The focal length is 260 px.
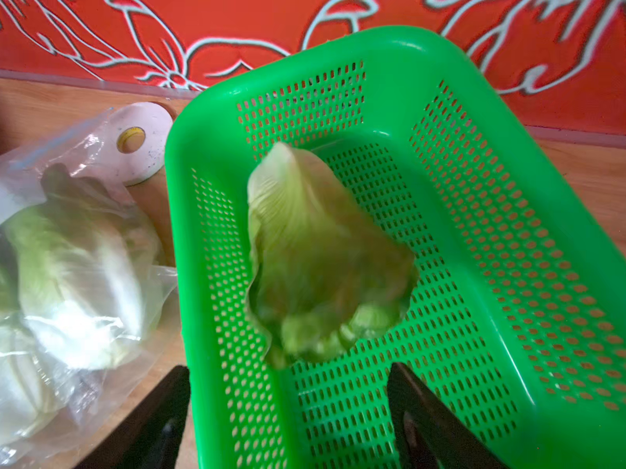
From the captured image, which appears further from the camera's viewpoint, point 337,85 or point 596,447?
point 337,85

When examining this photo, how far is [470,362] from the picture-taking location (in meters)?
0.24

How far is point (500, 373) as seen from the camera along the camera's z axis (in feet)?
0.77

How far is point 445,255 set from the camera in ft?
0.88

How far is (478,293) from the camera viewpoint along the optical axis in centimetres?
25.3

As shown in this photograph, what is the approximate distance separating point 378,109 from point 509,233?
0.17 metres

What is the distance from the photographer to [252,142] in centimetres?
28.0

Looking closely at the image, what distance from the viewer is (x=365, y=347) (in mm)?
245

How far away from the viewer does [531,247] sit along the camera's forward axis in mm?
204

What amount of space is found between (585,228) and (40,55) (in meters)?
0.71

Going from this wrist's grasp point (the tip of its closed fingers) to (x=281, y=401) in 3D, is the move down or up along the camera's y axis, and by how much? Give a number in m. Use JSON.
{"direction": "down", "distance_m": 0.085}

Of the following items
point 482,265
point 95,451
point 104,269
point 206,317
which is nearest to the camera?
point 95,451

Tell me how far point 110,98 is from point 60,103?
8.9 cm

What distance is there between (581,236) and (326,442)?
0.748 feet

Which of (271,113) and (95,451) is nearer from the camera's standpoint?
(95,451)

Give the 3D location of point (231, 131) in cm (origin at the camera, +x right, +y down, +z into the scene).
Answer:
(-8.4, -9.8, 25.9)

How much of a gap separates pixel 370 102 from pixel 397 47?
56mm

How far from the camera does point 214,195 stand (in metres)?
0.25

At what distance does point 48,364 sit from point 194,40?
1.172 feet

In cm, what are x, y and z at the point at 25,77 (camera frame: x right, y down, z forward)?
(-52.5, -26.7, 42.6)

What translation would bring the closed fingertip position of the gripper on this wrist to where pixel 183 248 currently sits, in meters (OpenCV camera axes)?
(-0.086, -0.039, 0.087)

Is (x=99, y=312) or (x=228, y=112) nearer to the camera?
(x=99, y=312)

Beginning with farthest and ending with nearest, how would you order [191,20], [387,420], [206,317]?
[191,20] > [387,420] > [206,317]

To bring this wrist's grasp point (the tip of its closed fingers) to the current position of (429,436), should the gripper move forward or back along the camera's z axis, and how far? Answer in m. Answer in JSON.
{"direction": "back", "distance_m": 0.021}

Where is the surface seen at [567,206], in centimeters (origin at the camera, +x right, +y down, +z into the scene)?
(16.1, -1.7, 18.3)

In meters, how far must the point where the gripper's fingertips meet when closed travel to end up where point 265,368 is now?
0.14

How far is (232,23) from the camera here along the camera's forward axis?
290 mm
